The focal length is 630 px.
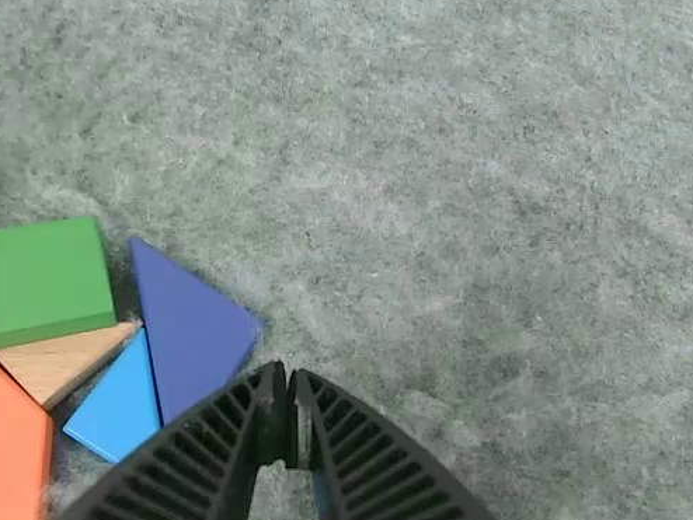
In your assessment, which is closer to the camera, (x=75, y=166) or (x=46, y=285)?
(x=46, y=285)

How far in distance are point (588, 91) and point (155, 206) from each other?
177 millimetres

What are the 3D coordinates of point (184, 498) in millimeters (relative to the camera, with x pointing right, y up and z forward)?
(-24, -36, 94)

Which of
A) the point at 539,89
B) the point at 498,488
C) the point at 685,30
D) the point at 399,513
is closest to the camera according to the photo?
the point at 399,513

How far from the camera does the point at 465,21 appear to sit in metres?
0.261

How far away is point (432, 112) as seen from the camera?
23.9 cm

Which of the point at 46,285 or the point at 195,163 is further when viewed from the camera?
the point at 195,163

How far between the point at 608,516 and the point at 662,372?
0.180 feet

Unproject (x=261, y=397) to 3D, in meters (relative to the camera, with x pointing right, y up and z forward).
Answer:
(-0.016, -0.026, 0.120)

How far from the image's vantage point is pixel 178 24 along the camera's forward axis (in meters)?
0.229

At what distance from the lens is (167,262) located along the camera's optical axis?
0.187m

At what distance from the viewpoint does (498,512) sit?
0.611ft

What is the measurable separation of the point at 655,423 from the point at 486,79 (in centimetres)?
14.0

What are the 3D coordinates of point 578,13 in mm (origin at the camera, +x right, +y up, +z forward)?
(99, 105, 276)

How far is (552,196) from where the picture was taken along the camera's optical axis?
0.236m

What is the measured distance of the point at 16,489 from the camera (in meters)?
0.152

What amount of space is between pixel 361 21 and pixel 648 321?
0.154 meters

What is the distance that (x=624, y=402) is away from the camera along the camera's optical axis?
0.688ft

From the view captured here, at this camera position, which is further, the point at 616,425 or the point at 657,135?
the point at 657,135

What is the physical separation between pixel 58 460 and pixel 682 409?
0.195 metres

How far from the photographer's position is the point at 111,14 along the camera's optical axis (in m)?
0.225

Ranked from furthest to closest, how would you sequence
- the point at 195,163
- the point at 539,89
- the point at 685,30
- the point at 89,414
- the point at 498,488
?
the point at 685,30
the point at 539,89
the point at 195,163
the point at 498,488
the point at 89,414
